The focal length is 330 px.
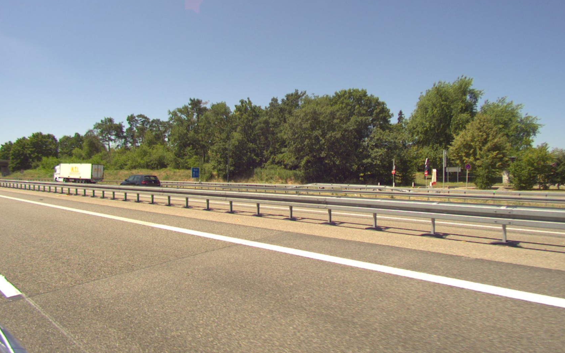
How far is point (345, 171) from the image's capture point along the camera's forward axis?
5210 centimetres

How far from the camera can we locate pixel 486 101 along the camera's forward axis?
195 feet

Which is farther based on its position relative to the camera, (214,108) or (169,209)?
(214,108)

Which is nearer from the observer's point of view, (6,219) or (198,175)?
(6,219)

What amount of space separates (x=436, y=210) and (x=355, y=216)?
3.77m

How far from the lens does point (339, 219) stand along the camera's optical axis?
32.8 ft

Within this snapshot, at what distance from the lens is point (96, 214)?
11010 millimetres

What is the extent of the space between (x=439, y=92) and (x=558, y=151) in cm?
3003

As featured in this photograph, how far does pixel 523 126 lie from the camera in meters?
61.0

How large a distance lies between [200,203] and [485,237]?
36.9ft

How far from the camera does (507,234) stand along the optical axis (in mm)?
7705

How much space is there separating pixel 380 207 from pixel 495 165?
3747 centimetres

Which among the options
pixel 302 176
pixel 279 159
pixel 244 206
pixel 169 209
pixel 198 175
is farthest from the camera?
pixel 279 159

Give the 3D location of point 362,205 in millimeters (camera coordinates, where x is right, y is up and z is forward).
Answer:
(1936, -692, 8256)

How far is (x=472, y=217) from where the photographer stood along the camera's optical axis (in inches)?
269

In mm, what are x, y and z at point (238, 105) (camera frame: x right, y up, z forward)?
(-9396, 14798, 70965)

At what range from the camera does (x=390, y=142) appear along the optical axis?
5740cm

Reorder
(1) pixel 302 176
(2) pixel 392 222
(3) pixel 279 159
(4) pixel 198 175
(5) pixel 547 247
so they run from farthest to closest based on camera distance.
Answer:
(3) pixel 279 159, (4) pixel 198 175, (1) pixel 302 176, (2) pixel 392 222, (5) pixel 547 247

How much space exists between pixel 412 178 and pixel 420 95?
107 ft

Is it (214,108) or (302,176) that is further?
(214,108)

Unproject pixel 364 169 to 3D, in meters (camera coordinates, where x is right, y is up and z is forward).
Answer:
(14.20, 1.17, 59.19)

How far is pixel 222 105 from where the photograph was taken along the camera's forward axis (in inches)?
2717

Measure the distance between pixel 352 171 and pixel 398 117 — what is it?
33477mm
